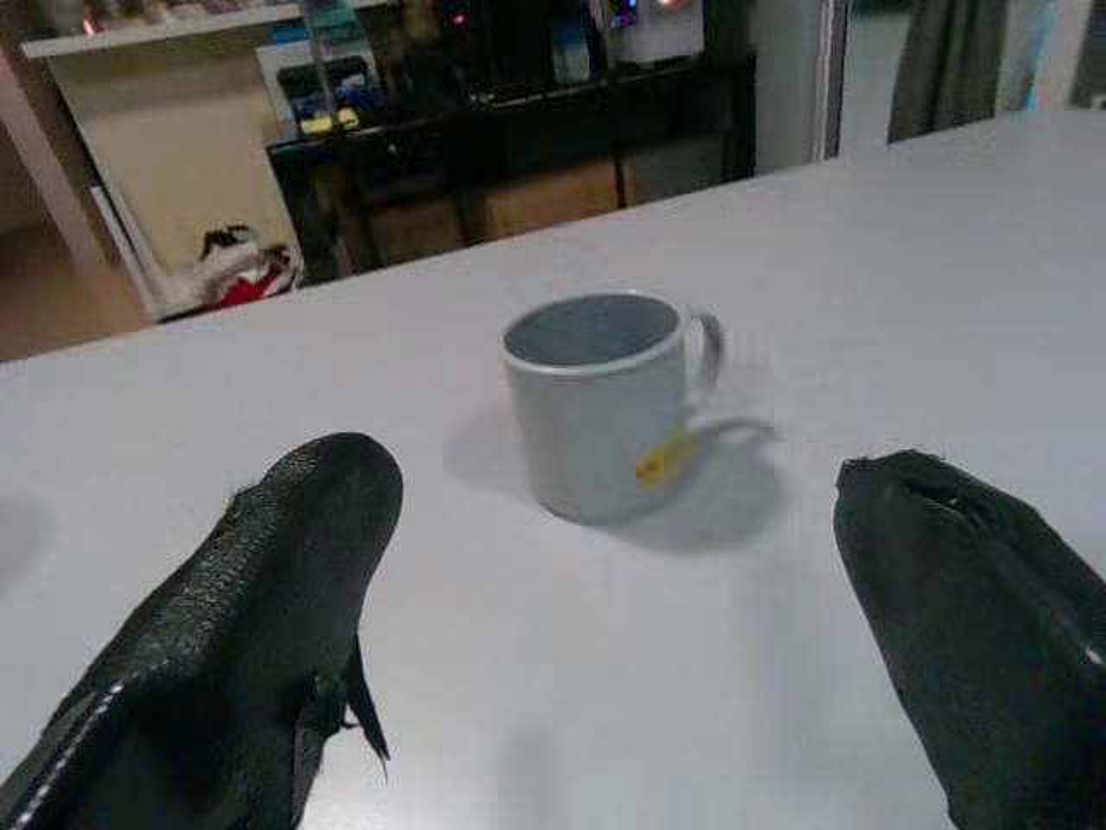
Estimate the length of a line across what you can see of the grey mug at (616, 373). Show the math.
Actual size ≈ 9.8 cm
Opposite edges: (600, 292), (644, 512)
Size in the image = √((644 − 600)² + (512 − 292)²) = 224 px
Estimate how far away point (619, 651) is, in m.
0.24
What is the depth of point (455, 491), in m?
0.33
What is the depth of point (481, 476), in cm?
33.9
